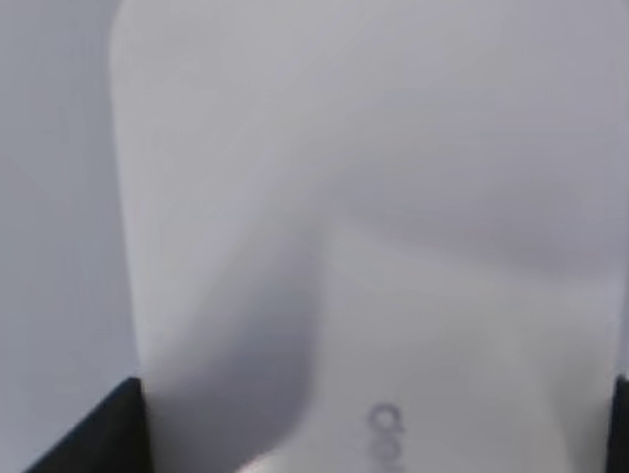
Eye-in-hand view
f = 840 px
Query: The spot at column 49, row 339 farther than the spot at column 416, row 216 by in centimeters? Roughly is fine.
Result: ~5 cm
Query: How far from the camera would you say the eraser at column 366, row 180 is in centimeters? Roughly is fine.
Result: ~10 cm
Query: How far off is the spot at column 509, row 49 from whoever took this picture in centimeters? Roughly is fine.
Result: ~10 cm
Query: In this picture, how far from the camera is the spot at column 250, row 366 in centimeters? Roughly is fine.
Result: ~11 cm
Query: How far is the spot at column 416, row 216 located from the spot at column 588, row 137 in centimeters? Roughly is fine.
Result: ~2 cm
